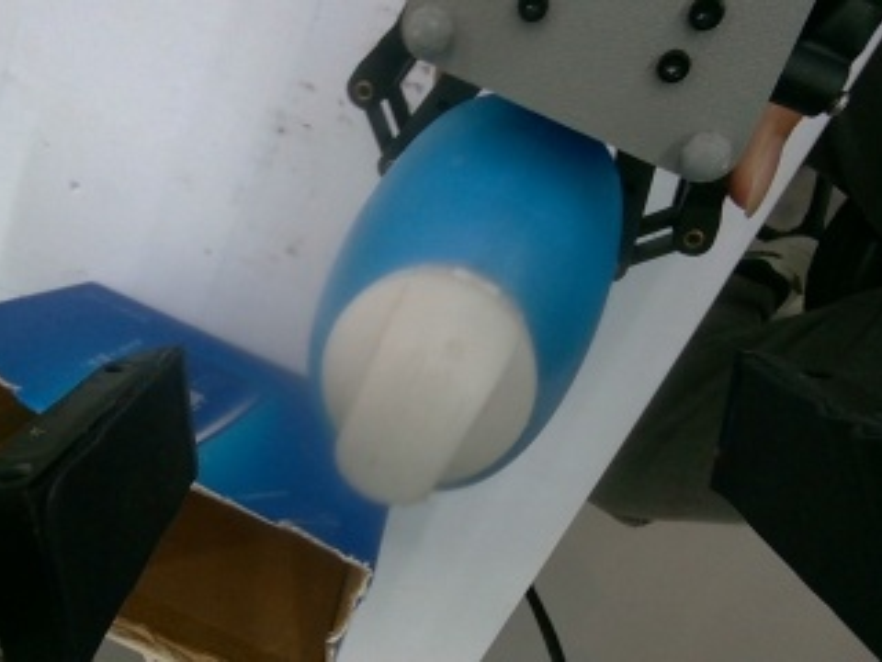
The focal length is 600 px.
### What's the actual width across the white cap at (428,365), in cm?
3.2 centimeters

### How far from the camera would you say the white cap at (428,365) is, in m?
0.083 meters

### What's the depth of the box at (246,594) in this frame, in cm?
34.4 centimeters

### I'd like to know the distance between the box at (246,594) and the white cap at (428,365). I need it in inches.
12.3 inches

